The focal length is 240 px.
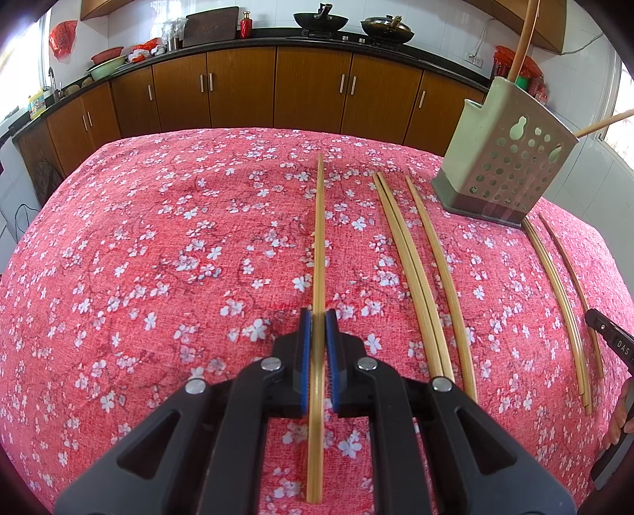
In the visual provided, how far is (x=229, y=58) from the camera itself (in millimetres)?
820

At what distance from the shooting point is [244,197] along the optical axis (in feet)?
0.575

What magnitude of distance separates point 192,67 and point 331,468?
144.3 centimetres

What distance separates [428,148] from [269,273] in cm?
139.5

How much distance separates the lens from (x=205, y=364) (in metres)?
0.098

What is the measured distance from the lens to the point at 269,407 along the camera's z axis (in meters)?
0.062

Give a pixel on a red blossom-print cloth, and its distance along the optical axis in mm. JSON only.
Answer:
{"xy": [158, 258], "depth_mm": 131}

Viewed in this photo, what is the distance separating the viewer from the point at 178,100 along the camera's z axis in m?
0.963

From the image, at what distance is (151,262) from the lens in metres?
0.129

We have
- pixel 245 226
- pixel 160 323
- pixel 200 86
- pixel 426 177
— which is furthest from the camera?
pixel 200 86

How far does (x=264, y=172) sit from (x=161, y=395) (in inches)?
6.95

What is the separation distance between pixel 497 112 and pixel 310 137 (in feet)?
0.658

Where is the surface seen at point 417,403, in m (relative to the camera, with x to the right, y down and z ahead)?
(0.033, 0.047, 0.064)

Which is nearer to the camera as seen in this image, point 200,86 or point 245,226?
point 245,226

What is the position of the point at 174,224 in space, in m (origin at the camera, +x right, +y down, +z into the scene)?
(-0.100, -0.025, 0.151)

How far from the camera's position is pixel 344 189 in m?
0.193

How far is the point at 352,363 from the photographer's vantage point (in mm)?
80

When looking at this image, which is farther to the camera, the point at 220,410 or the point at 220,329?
the point at 220,329

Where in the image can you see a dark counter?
[258,35]
